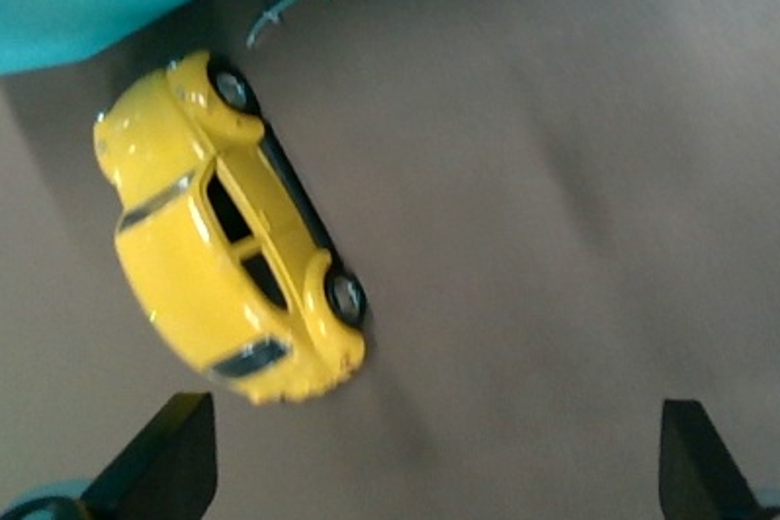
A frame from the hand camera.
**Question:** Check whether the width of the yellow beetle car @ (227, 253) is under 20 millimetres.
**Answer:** No

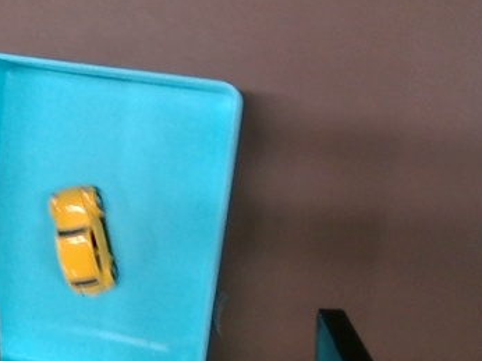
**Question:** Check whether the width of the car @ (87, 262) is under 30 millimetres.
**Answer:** No

